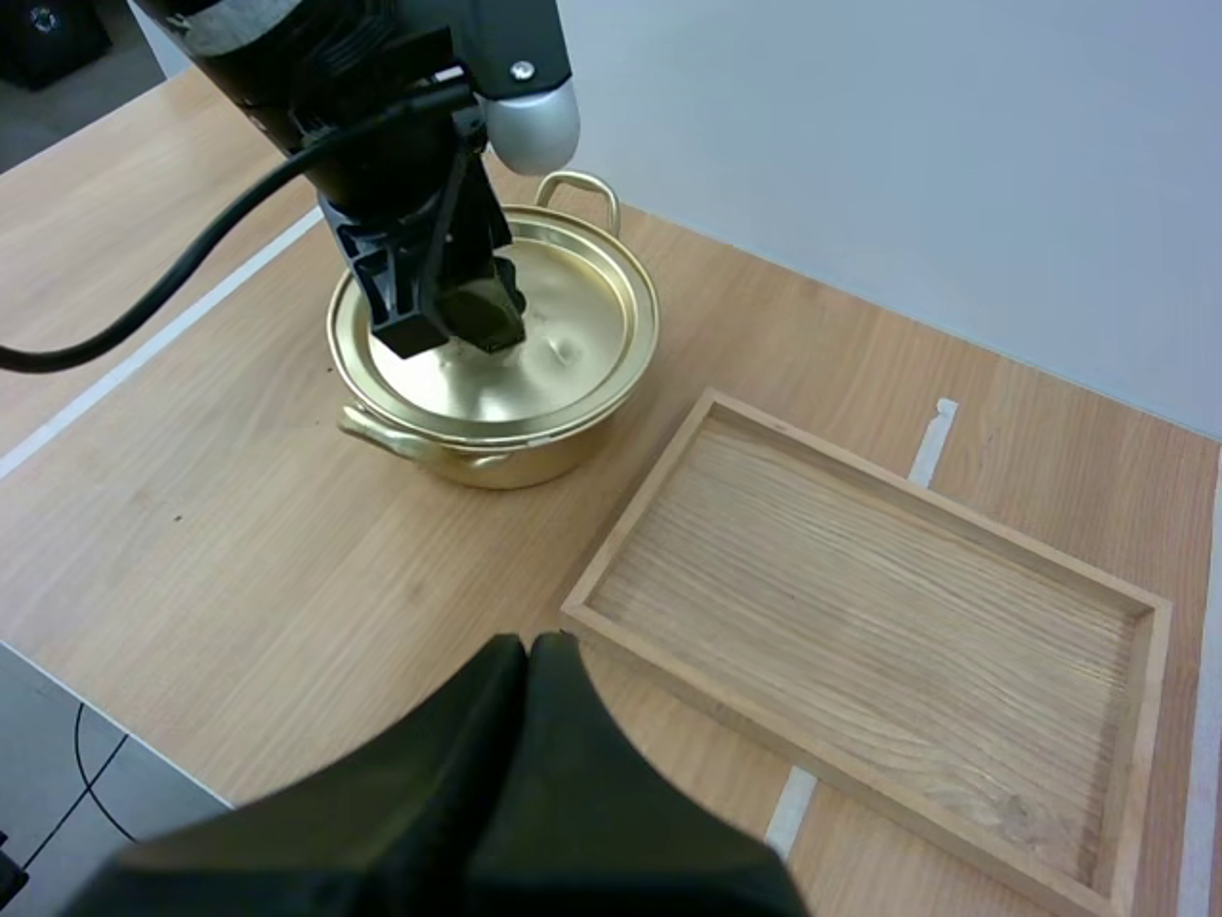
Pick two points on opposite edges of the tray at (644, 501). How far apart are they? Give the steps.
Real span: about 26.0 cm
Edges: (641, 487), (1146, 777)
Apparent span = sqrt((1146 - 641)^2 + (777 - 487)^2) = 582 px
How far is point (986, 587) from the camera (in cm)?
38.1
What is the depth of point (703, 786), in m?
0.330
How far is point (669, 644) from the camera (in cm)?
35.8
